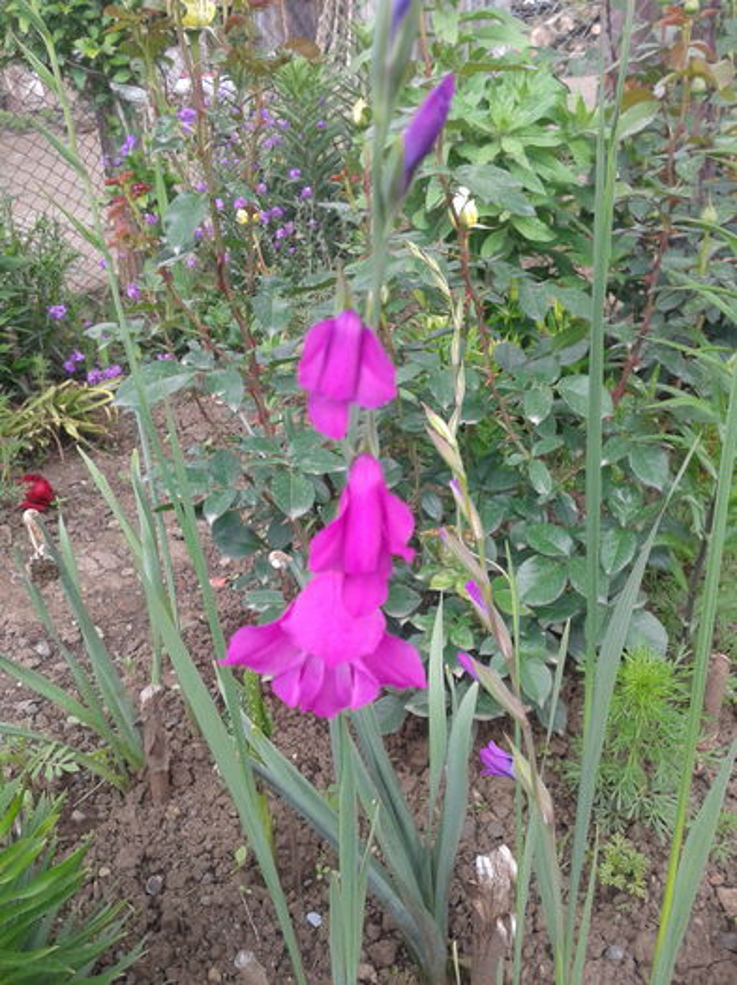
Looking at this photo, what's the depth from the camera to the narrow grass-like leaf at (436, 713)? 89.5 cm.
